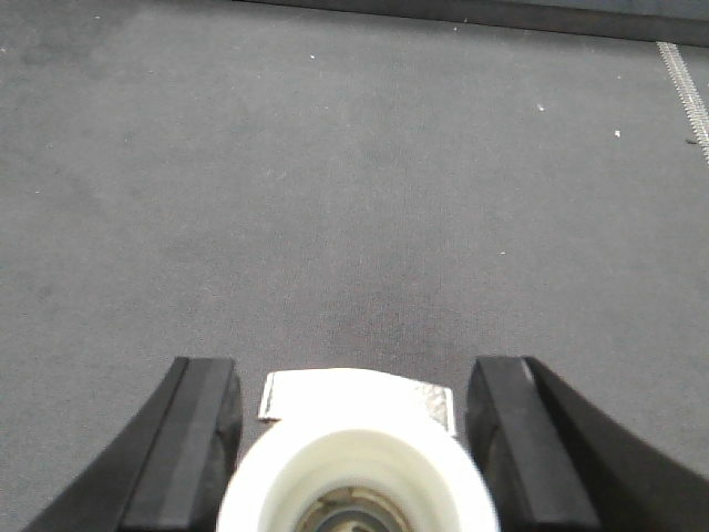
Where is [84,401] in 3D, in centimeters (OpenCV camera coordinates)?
(-21.4, 12.3, 44.1)

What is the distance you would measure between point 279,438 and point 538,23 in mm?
880

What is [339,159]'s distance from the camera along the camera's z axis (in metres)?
0.64

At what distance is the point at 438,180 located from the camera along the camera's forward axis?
62.8 centimetres

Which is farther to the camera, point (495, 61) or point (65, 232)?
point (495, 61)

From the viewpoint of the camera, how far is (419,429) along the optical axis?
0.317ft

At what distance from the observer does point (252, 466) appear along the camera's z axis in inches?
3.45

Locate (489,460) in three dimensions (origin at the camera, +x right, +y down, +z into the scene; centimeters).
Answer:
(2.3, 3.6, 9.4)

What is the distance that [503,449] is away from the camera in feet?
0.29

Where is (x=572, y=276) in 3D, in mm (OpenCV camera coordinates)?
(220, 29, 552)

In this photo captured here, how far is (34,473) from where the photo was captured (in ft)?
1.32

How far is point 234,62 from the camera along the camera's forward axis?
2.469 ft

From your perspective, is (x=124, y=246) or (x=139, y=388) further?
(x=124, y=246)

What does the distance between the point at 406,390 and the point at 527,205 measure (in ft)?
1.73

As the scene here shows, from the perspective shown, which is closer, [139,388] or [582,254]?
[139,388]

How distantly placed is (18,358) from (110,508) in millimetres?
469

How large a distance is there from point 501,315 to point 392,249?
0.12 meters

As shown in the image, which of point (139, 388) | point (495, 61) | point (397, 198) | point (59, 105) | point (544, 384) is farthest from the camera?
point (495, 61)

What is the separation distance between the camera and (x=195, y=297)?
51.1 cm

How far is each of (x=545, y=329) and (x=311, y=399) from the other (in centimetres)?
43.5

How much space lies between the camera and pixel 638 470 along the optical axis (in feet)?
0.24

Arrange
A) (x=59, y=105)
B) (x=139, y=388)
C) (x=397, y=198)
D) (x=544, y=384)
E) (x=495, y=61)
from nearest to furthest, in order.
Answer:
(x=544, y=384) < (x=139, y=388) < (x=397, y=198) < (x=59, y=105) < (x=495, y=61)

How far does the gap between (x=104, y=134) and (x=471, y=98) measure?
0.46 meters
